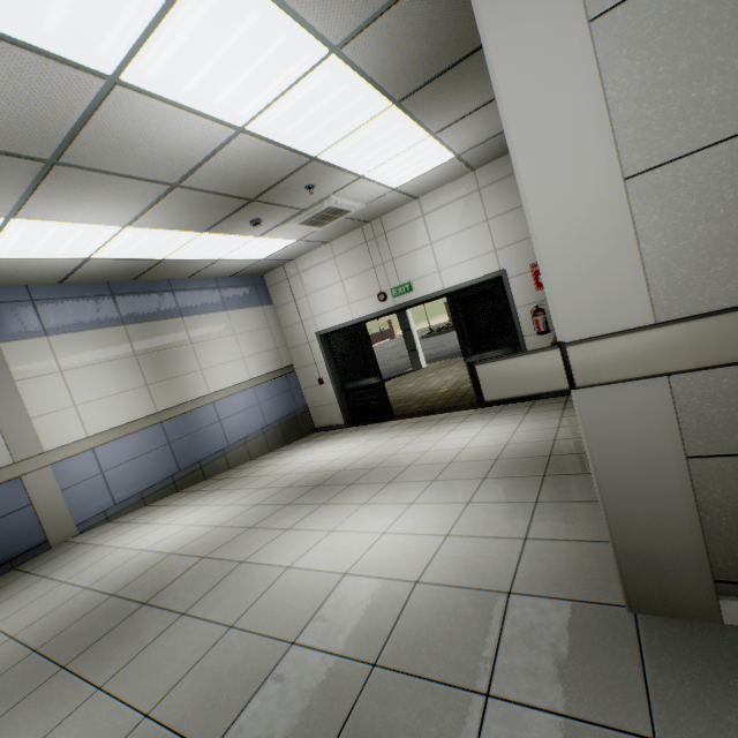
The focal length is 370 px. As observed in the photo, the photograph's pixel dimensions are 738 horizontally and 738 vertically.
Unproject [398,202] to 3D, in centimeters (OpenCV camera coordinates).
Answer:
(50, -283, 627)

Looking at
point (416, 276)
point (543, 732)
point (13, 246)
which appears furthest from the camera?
point (416, 276)

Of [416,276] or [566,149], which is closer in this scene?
[566,149]

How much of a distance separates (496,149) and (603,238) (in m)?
4.95

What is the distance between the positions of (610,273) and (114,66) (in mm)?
2843

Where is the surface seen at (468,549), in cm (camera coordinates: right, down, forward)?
(61, 110, 224)

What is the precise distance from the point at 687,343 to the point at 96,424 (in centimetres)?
640

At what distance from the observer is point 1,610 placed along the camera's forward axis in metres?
3.29

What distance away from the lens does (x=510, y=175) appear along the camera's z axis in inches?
224

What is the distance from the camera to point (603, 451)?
1.40 metres

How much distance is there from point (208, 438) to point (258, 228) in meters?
3.72

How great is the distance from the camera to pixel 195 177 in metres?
3.55

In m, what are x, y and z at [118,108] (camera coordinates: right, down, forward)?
(-1.67, -1.73, 2.45)

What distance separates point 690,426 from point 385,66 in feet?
10.3

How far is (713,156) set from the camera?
3.57ft

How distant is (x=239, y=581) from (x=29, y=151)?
335cm

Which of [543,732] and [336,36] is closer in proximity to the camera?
[543,732]

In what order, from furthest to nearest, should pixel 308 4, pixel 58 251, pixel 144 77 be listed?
pixel 58 251 > pixel 144 77 > pixel 308 4

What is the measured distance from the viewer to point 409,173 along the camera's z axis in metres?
5.16

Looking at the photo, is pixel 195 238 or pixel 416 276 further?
pixel 416 276

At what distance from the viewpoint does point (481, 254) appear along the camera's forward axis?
20.2 ft

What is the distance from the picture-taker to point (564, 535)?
2.14 meters

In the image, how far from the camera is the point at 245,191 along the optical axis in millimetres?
4172
